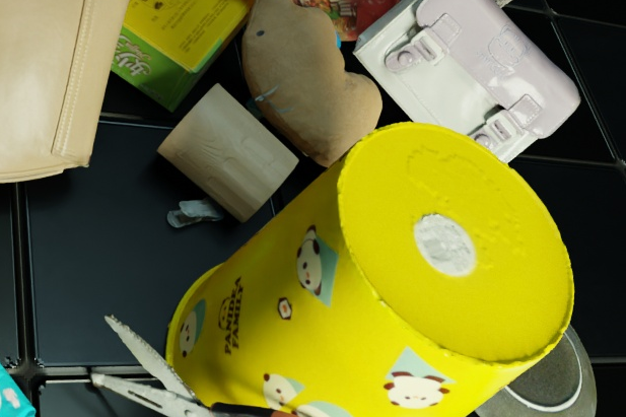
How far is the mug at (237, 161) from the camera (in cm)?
86.7
